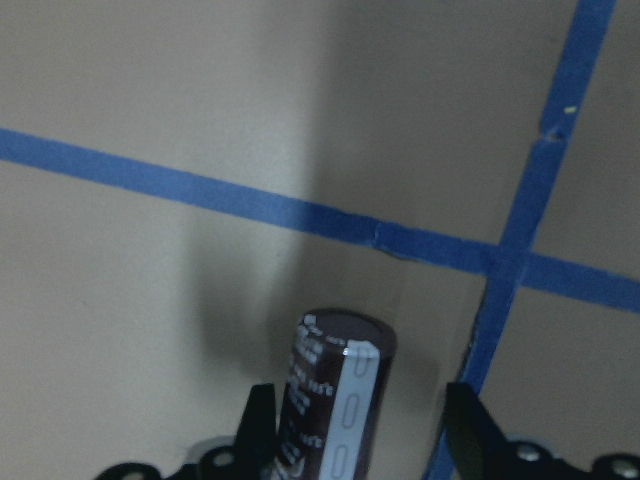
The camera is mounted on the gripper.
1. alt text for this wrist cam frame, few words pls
Dark cylinder between gripper fingers
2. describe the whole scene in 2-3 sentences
A dark cylinder with a pale stripe and small light printing stands between two black gripper fingers at the bottom of the frame. The surface behind it is plain and greyish, with strips of blue tape crossing on the right. The lighting is dim and soft shadows fall across the surface.
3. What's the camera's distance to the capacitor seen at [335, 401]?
0.135 m
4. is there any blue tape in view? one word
Yes
